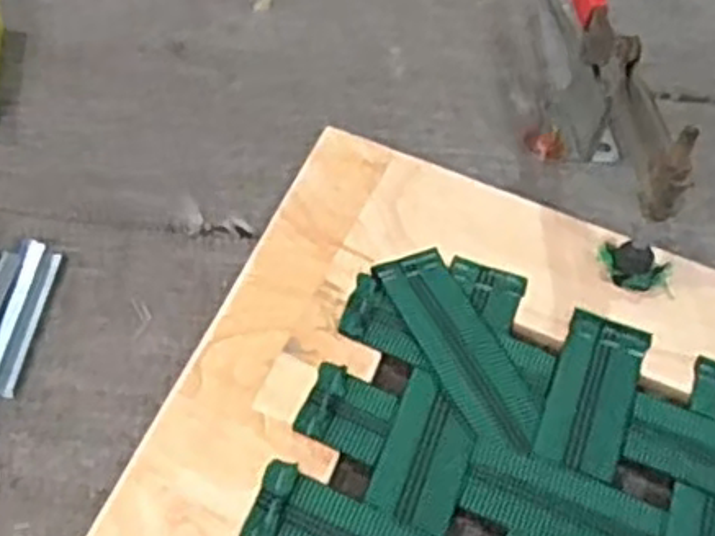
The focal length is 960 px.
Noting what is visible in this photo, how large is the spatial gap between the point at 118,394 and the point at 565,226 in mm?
303

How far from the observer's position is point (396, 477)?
1.721ft

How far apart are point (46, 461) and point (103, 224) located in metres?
0.163

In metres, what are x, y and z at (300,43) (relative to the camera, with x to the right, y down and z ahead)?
(-0.047, -0.181, 0.750)

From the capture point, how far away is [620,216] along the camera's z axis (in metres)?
0.665

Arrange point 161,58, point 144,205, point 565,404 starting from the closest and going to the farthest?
1. point 565,404
2. point 144,205
3. point 161,58

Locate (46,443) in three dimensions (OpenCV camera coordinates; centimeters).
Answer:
(-17.1, 9.5, 52.7)

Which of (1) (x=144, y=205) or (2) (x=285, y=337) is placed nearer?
(2) (x=285, y=337)

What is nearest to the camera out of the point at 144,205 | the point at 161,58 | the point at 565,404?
the point at 565,404

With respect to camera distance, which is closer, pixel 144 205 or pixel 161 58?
pixel 144 205

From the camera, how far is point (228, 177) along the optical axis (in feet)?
2.146

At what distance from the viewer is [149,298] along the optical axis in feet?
1.934

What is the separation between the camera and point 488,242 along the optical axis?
0.630 m

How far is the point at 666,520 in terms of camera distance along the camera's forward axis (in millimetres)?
528

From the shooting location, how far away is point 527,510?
1.721 feet

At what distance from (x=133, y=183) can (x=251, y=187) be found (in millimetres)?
80

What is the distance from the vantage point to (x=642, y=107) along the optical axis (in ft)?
2.013

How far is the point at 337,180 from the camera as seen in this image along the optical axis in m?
0.644

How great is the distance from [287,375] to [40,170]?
0.761ft

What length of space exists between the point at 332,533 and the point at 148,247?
0.218 m

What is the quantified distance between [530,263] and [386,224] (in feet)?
0.311

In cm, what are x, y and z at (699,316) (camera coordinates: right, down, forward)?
(20.7, 2.7, 60.5)
